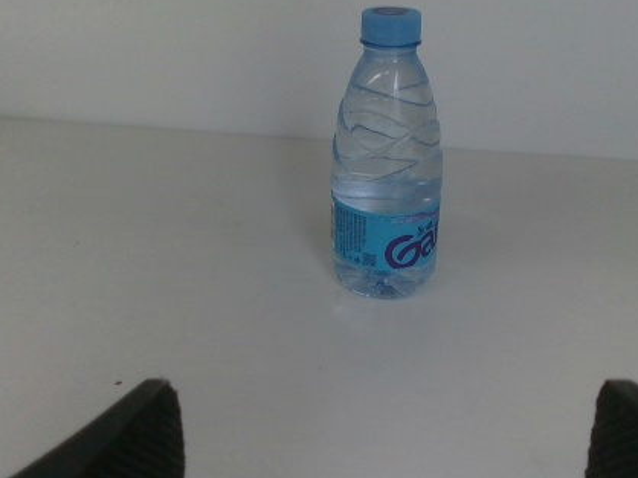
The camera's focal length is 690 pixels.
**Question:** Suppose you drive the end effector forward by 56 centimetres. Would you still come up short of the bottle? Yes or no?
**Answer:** No.

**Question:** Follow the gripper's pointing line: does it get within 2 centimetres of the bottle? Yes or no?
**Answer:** No.

